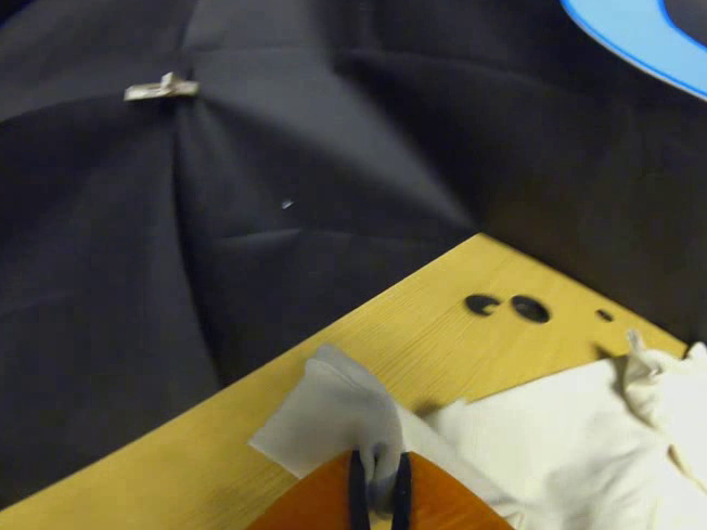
the table at (170, 481) → the white garment at (603, 449) length	0.324 m
closest between the white garment at (603, 449) and the point at (130, 490)	The point at (130, 490)
farther from camera (the table at (170, 481) vs the point at (453, 261))	The point at (453, 261)
measured depth of the point at (504, 129)	0.373 m
distance from the point at (130, 490) to the point at (547, 436)	0.309 m
the point at (175, 387) to the point at (453, 261) straight line	0.559 m
